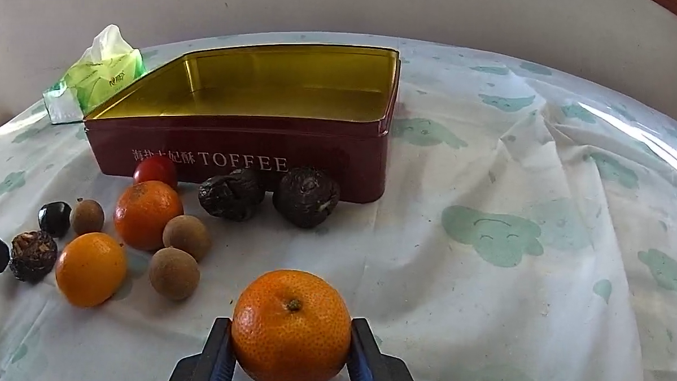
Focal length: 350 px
Suppose the wrinkled dark fruit @ (306, 195) gets towed away from the tomato @ (156, 167). Which side of the wrinkled dark fruit @ (306, 195) is at the front, left or right?
right
Would it be wrong to deny that the tomato @ (156, 167) is to the left of the wrinkled dark fruit @ (306, 195), from the camera's perspective?
yes
Which vertical edge of the frame is the closest one to the round brown fruit @ (87, 218), left or right?
left
